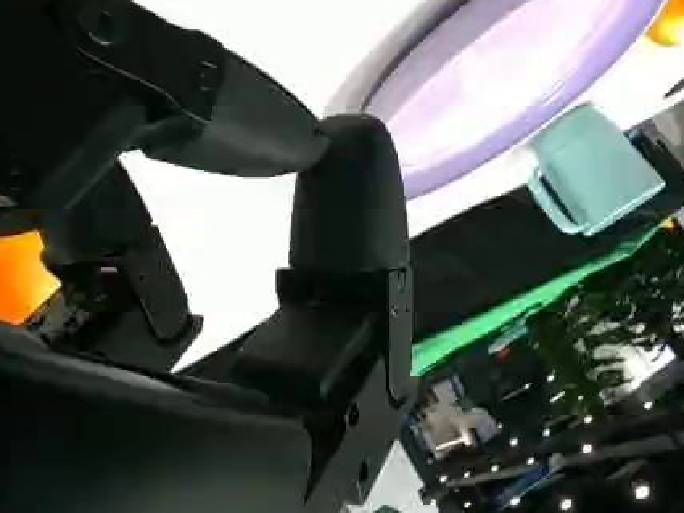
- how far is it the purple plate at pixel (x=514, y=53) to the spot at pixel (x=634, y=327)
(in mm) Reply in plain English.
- The actual distance between the purple plate at pixel (x=514, y=53) and the spot at pixel (x=634, y=327) is close to 4282 mm.
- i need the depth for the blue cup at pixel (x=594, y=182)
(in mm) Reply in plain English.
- From the viewpoint of this photo, the blue cup at pixel (x=594, y=182) is 533 mm away.
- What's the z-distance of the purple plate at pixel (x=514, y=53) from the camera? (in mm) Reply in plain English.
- In camera coordinates, the purple plate at pixel (x=514, y=53) has a depth of 348 mm.
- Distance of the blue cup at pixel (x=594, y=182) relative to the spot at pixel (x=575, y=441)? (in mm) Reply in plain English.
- From the spot at pixel (x=575, y=441) to the blue cup at pixel (x=594, y=182) it is 4636 mm.
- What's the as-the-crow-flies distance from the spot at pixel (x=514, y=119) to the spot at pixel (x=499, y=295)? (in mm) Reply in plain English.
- The actual distance between the spot at pixel (x=514, y=119) and the spot at pixel (x=499, y=295) is close to 623 mm.
